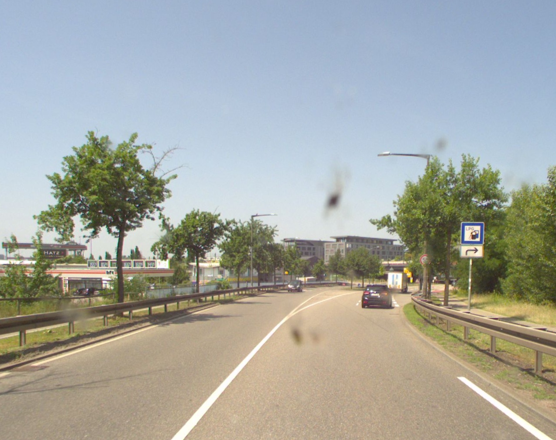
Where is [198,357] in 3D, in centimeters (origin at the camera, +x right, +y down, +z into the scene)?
(-163, 281, 857)

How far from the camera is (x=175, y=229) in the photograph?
29.4 metres

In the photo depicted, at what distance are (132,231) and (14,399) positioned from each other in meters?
11.6

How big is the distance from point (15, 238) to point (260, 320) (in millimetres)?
10505

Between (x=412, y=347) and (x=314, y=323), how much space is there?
6262 mm

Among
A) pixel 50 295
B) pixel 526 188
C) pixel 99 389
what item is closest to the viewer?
pixel 99 389

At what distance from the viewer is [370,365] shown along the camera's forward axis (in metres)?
7.48

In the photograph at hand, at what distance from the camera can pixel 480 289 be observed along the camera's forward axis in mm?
42952

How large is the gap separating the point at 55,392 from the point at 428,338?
8370 mm

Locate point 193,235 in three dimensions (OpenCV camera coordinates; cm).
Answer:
(-543, 110, 2829)

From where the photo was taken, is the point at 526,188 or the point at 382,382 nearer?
the point at 382,382

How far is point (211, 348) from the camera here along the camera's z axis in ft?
32.0

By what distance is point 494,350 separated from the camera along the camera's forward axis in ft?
26.6

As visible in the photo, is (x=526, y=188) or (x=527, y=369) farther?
(x=526, y=188)

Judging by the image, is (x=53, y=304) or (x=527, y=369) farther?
(x=53, y=304)

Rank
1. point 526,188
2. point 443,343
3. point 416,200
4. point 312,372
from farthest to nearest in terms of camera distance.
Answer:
point 526,188
point 416,200
point 443,343
point 312,372

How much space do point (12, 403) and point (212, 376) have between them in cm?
271

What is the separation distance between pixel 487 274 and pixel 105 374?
49.9 meters

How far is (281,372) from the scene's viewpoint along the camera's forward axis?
7041mm

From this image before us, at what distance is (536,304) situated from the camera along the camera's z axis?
19.9m

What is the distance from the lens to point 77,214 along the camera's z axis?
15.9 m

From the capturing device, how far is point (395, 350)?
914 cm

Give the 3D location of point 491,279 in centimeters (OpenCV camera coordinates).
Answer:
(2329, 628, 4409)
